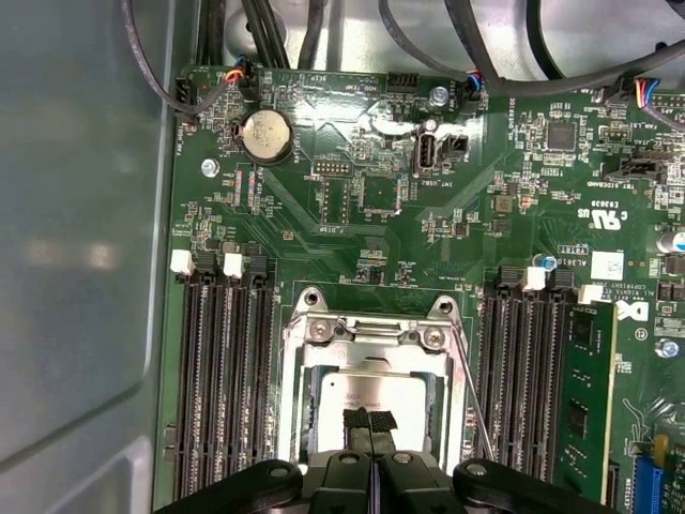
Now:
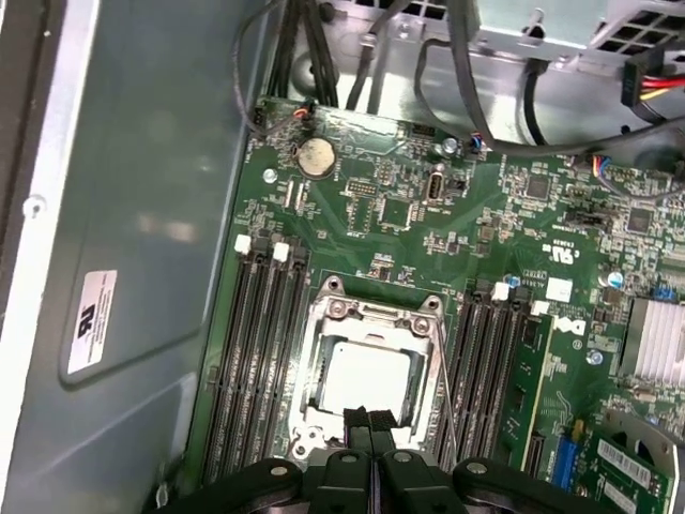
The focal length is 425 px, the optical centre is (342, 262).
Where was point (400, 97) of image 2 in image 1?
[367, 46]
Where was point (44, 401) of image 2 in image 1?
out of view
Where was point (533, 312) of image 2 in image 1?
[582, 300]
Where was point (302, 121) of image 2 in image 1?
[240, 90]
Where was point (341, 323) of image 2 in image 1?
[328, 349]
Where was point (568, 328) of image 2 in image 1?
[626, 313]
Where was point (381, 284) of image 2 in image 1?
[374, 289]
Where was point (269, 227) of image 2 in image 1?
[218, 235]
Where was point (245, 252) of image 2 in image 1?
[187, 271]
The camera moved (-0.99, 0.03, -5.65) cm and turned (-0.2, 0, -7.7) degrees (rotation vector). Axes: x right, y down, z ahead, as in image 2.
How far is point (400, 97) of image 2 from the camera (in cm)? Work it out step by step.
Same point in image 1: (367, 46)
Lens distortion: small
Corrected for the turn = (367, 46) rotated by (0.2, 0, 7.7) degrees = (396, 49)
Disparity in y = 49 - 97 = -48 px
Pixels from centre = 49 - 262 = -213 px
Depth = (focal length * move down - pixels from centre * move ahead) / disparity = (425 * 0.03 - (-213) * (-5.65)) / (-48) = (12.75 - 1203.45) / (-48) = -1190.7 / (-48) = 24.8 cm
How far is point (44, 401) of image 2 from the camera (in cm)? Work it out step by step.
Same point in image 1: out of view, so can't triangulate
Depth by eye ~ 11.2 cm
